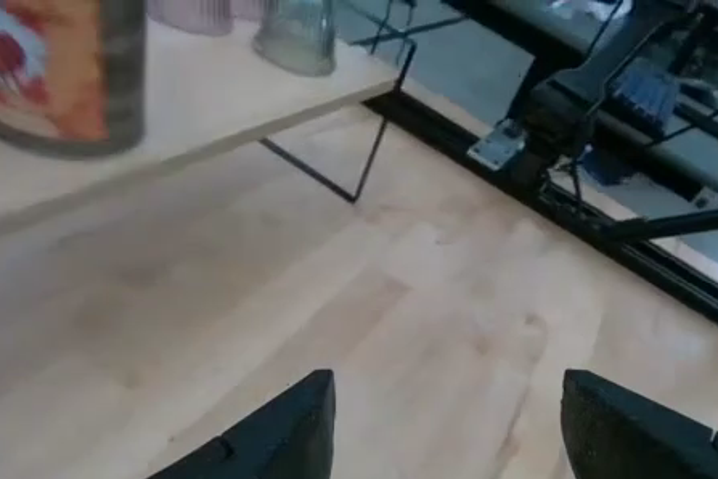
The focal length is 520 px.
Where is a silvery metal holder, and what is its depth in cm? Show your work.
Position in the image: (293, 40)
Opposite edges: (254, 37), (334, 37)
Span in the image = 334 - 254 = 80 px
Real span ~ 6.4 cm
Depth = focal length * real span / span in the image = 520 * 6.4 / 80 = 41.6 cm
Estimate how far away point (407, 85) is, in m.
0.840
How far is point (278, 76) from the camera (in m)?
0.402
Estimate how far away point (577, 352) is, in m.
0.543
